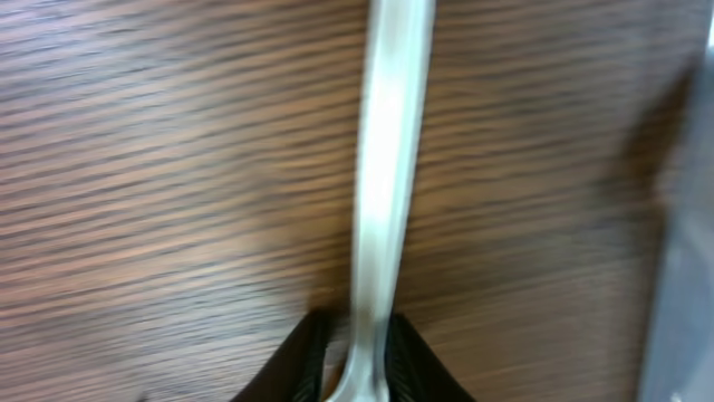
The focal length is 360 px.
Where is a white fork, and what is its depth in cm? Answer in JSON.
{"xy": [399, 17], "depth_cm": 6.9}
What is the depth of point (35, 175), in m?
0.08
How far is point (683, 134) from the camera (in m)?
0.08
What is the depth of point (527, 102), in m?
0.08
